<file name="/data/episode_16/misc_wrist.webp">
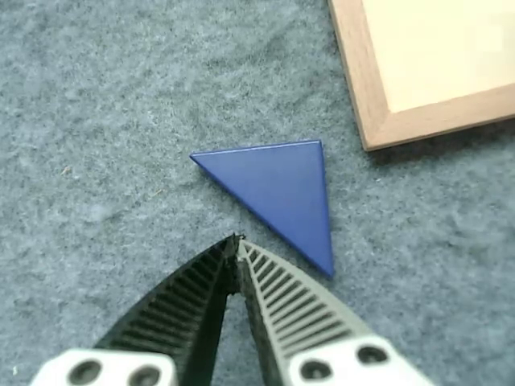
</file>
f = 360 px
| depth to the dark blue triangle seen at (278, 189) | 12.2 centimeters |
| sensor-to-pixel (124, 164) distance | 14.2 centimeters |
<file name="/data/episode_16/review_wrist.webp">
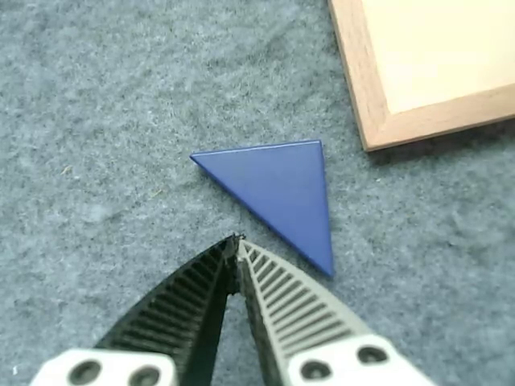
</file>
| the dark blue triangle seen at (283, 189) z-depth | 12.2 centimeters |
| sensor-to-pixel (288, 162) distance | 12.3 centimeters |
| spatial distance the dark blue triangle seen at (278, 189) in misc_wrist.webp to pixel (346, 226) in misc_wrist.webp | 2.8 centimeters |
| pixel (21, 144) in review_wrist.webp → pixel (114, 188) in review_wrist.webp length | 4.7 centimeters |
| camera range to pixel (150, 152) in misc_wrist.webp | 14.1 centimeters |
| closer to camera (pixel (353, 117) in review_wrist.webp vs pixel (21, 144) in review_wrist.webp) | pixel (353, 117) in review_wrist.webp |
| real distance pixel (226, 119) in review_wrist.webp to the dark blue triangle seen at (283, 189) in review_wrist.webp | 3.6 centimeters |
